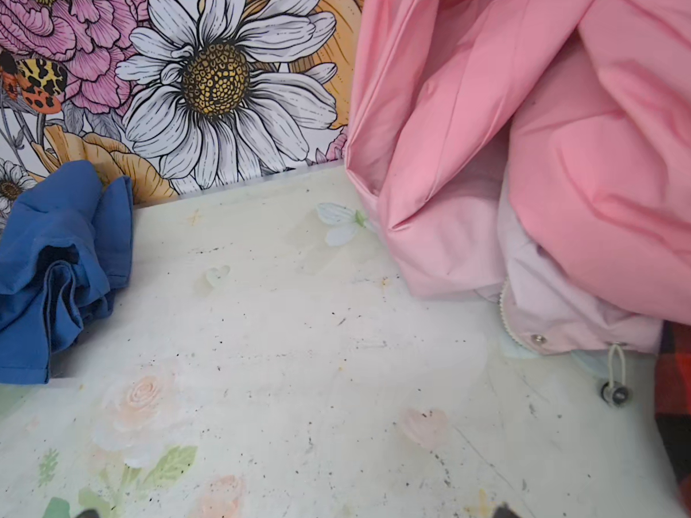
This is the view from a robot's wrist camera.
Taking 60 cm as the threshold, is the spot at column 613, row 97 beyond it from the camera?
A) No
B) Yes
A
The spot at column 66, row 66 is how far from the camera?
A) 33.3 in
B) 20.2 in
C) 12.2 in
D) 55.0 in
B
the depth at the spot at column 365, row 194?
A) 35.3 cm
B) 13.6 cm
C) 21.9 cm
A
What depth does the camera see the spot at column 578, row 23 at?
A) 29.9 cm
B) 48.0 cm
A
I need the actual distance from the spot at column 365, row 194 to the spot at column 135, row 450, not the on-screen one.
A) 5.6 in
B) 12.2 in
B
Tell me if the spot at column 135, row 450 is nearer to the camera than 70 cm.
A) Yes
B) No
A
